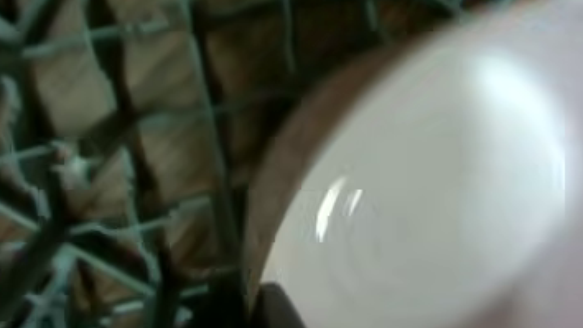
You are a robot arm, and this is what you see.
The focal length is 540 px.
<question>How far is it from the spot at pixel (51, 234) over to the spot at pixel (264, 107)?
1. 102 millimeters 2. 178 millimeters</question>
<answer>1</answer>
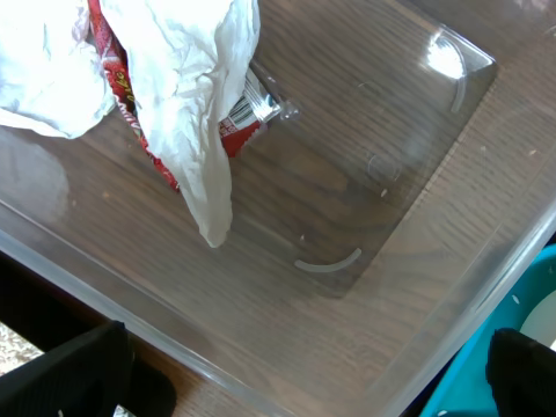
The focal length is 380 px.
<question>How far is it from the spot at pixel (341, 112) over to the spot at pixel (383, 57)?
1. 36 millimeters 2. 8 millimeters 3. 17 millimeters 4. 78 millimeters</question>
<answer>1</answer>
